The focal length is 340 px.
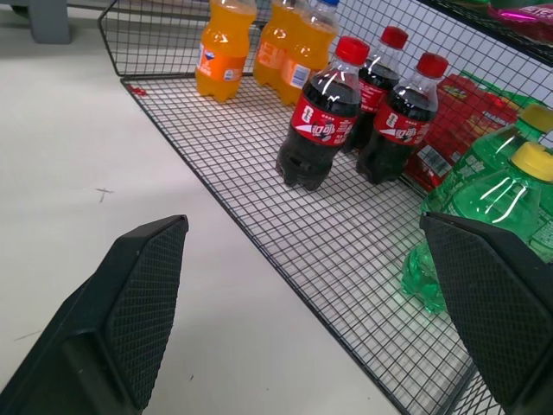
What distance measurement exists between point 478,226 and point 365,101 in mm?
372

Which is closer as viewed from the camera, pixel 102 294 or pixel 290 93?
pixel 102 294

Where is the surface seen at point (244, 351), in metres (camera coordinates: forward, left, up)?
(0.235, 0.019, -0.100)

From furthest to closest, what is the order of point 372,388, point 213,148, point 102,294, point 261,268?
point 213,148 > point 261,268 > point 372,388 > point 102,294

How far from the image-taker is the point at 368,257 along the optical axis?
1.137 feet

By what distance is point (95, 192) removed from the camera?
0.292 metres

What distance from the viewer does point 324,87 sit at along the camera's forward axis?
1.053 feet

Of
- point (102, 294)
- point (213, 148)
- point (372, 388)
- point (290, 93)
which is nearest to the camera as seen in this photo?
point (102, 294)

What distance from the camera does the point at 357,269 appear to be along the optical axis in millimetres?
329

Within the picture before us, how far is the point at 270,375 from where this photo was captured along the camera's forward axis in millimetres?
229

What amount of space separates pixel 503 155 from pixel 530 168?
0.352ft

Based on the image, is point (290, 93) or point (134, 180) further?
point (290, 93)

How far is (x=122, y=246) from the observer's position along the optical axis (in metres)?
0.072

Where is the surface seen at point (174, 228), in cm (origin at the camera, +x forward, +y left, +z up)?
(9.0, 2.6, -0.6)

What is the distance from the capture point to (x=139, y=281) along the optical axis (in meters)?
0.068

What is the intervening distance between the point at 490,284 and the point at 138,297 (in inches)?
2.89

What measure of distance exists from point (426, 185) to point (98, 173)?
1.321 ft

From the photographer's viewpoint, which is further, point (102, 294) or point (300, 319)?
point (300, 319)

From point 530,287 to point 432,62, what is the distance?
359mm

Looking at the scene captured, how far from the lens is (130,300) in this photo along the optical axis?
0.065 m

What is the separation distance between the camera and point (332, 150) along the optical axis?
0.356 m

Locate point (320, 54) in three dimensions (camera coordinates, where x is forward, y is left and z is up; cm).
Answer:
(47.7, -6.8, 21.5)

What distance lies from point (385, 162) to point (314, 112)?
0.454ft
